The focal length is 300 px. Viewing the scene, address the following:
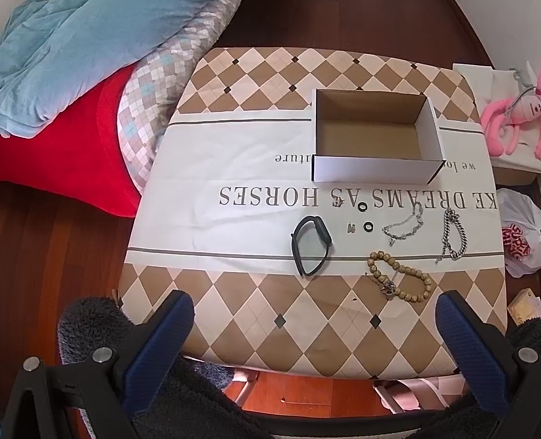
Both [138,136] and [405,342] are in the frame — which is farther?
[138,136]

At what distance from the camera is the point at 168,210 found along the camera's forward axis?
0.439 metres

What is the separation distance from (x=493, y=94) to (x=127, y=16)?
111.7 cm

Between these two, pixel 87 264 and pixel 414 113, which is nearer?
pixel 414 113

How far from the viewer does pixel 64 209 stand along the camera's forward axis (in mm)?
1019

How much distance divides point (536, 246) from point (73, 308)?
1060 millimetres

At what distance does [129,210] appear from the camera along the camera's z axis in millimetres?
705

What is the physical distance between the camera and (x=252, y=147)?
0.461 metres

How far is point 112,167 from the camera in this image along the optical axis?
560 mm

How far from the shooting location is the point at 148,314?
385 mm

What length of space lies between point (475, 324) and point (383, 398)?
0.692 meters

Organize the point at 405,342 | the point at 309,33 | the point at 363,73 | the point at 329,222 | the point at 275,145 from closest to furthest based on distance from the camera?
the point at 405,342 < the point at 329,222 < the point at 275,145 < the point at 363,73 < the point at 309,33

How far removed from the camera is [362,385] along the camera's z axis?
68.8 centimetres

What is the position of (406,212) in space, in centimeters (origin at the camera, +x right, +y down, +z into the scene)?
(19.5, -0.9, 39.2)

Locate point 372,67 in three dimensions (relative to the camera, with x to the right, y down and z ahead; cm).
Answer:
(19.4, -30.2, 50.0)

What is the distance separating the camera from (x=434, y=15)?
1.239m

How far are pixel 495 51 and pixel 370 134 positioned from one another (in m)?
1.178

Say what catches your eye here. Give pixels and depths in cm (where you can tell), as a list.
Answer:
- empty white cardboard box (436, 130): 35.4 cm
- thick silver chain (453, 236)
- table (263, 327): 36.4 cm
- wooden bead bracelet (400, 277)
- thin silver chain (404, 224)
- black wristband (311, 244): 39.5 cm
